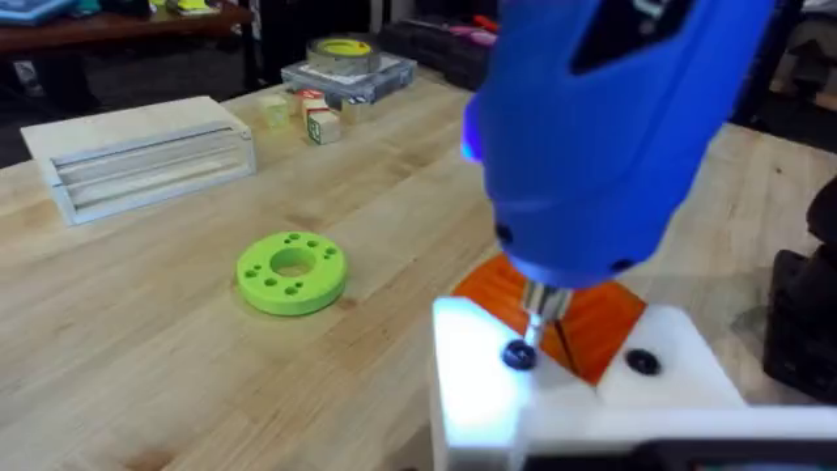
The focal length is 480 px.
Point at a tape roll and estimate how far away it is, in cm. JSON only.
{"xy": [341, 56], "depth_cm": 69.9}
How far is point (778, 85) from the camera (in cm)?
161.4
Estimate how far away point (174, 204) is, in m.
0.477
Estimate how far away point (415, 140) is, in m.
0.646
